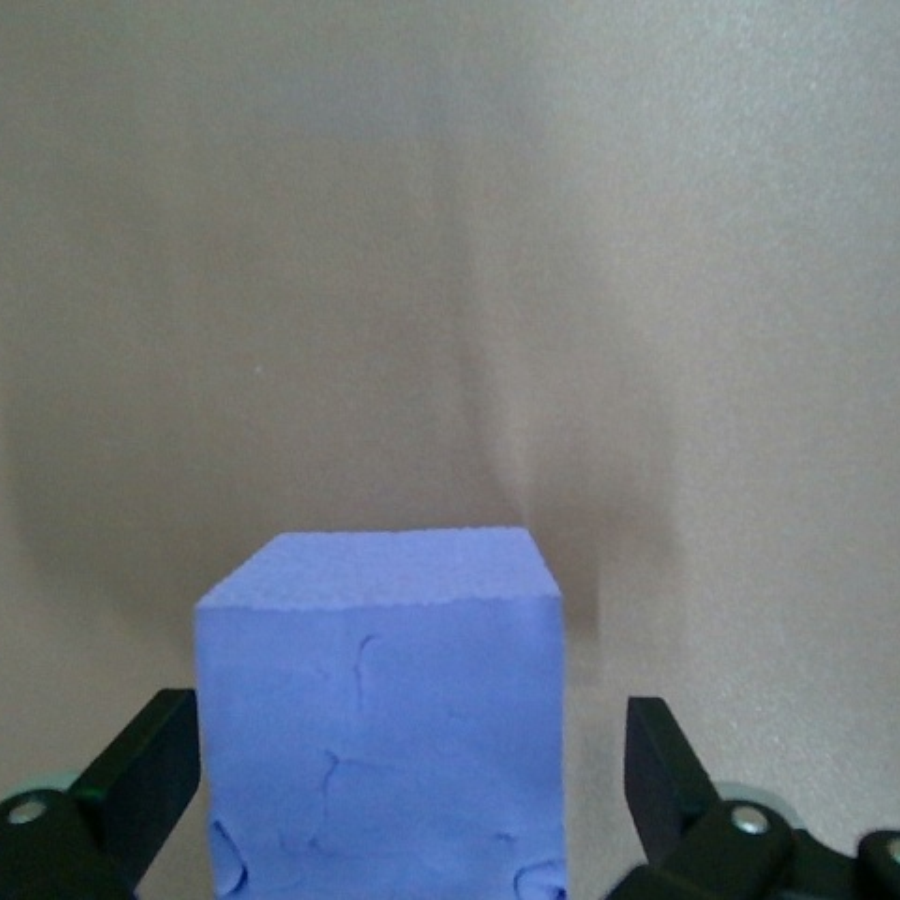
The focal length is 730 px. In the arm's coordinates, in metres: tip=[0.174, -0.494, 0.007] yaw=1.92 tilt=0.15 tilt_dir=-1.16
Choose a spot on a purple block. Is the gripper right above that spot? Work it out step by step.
Purple block: pixel (381, 670)
Spot straight below the gripper: (414, 732)
Error right in the picture ≈ 0.006 m (measured in the arm's xy plane; from this camera angle, the point appears left of the landing spot)
Error up in the picture ≈ 0.033 m
Picture right, in the arm's axes = (cos(yaw), sin(yaw)) = (cos(1.92), sin(1.92)) = (-0.342, 0.940)
Picture up, in the arm's axes = (-sin(yaw), cos(yaw)) = (-0.940, -0.342)
Move = error right × picture right + error up × picture up = 0.006 × (-0.342, 0.940) + 0.033 × (-0.940, -0.342) = (-0.033, -0.006) m
Target = tip + move = (0.174, -0.494) + (-0.033, -0.006) = (0.141, -0.500) m
Length of the move = √((-0.033)² + (-0.006)²) = 0.034 m
Lined up (within 0.02 m)? 0.034 ≥ 0.02, so no
